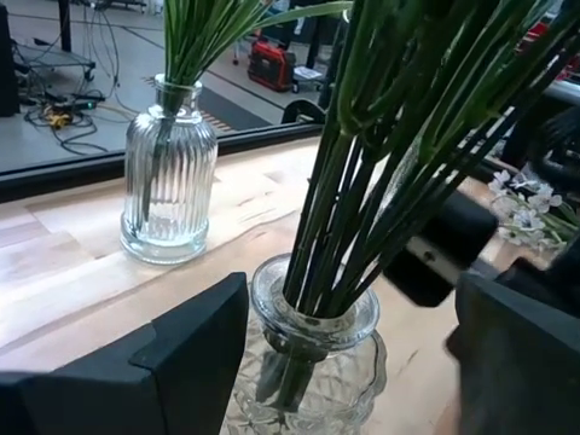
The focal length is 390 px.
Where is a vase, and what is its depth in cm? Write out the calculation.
Position in the image: (172, 137)
Edge pixels: (163, 264), (176, 84)
Size in the image = sqrt((176 - 163)^2 + (264 - 84)^2) = 180 px
Real size: about 12.9 cm
Distance = focal length * real size / size in the image = 390 * 12.9 / 180 = 27.9 cm
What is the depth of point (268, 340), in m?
0.127
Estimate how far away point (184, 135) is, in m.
0.262
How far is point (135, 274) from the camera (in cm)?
27.5
